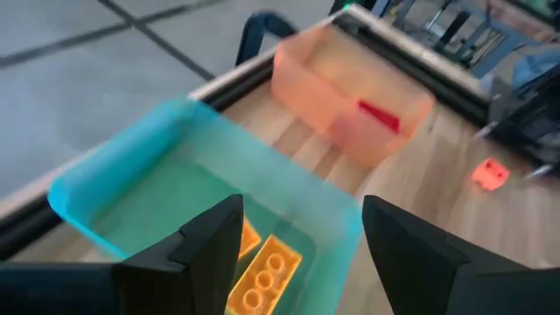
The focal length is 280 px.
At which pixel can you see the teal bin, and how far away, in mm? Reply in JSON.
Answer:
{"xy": [132, 187], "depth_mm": 244}

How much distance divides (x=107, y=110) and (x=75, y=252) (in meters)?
1.328

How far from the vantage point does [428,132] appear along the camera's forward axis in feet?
1.423

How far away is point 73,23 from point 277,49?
1.879 m

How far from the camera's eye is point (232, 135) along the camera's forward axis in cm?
24.4

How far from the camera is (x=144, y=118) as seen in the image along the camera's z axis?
22.0 centimetres

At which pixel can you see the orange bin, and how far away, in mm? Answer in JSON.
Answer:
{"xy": [337, 97], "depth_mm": 309}

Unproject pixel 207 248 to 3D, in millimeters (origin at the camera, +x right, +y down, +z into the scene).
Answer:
(-18, 21, 67)

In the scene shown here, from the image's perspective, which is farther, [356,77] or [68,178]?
[356,77]

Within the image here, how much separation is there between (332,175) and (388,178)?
79 millimetres

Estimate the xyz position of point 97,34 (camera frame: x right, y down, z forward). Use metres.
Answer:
(-1.056, -0.721, 1.608)

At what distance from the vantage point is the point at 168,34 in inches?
71.38

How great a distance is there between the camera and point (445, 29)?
8.301 ft

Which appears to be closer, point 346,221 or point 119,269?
point 119,269

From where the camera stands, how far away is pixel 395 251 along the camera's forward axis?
0.271 ft

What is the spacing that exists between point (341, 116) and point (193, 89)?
1.411 metres

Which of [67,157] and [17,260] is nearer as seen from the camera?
[17,260]

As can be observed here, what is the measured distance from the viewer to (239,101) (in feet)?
1.152

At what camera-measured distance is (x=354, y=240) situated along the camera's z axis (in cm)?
20.8
